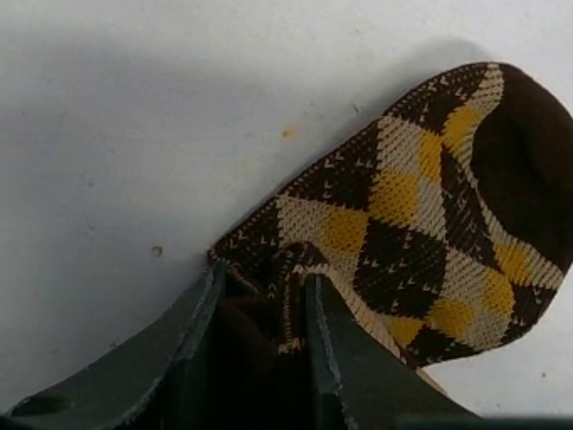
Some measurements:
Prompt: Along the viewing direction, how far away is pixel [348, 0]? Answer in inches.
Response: I'd say 6.5 inches.

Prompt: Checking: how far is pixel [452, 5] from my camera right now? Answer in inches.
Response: Close to 7.4 inches.

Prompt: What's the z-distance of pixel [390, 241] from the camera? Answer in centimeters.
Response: Its depth is about 16.7 centimeters.

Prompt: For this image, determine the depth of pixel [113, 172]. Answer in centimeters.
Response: Depth: 14.0 centimeters.

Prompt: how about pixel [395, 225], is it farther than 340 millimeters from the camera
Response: nope

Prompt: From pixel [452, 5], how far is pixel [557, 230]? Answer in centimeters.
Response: They're about 7.3 centimeters apart.

